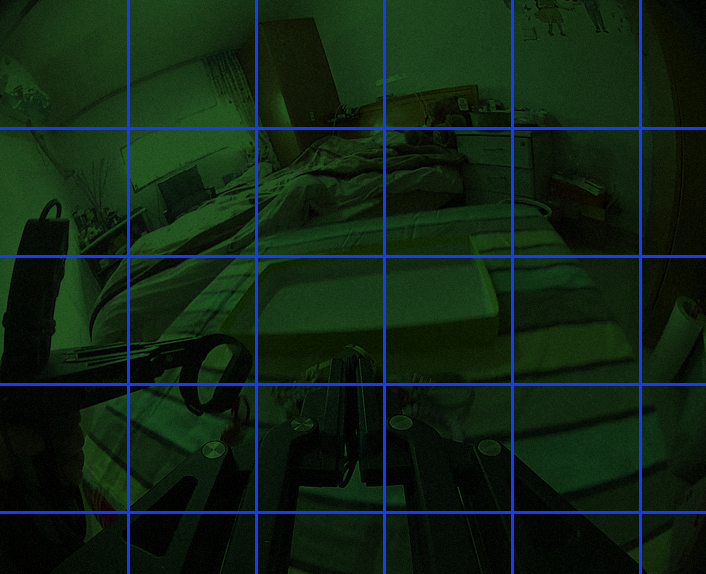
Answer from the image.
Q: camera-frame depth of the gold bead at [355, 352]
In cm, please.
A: About 12.7 cm.
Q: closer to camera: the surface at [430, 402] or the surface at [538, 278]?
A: The closer one is the surface at [430, 402].
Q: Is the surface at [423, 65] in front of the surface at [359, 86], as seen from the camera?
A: yep
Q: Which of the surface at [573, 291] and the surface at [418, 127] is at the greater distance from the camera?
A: the surface at [418, 127]
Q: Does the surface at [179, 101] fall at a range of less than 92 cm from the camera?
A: nope
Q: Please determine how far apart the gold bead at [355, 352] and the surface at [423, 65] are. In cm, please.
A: It comes to 215.5 cm.
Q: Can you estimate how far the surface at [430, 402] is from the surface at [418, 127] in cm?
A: Somewhere around 157.3 cm.
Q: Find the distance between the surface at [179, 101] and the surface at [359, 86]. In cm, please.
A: That's roughly 186.9 cm.
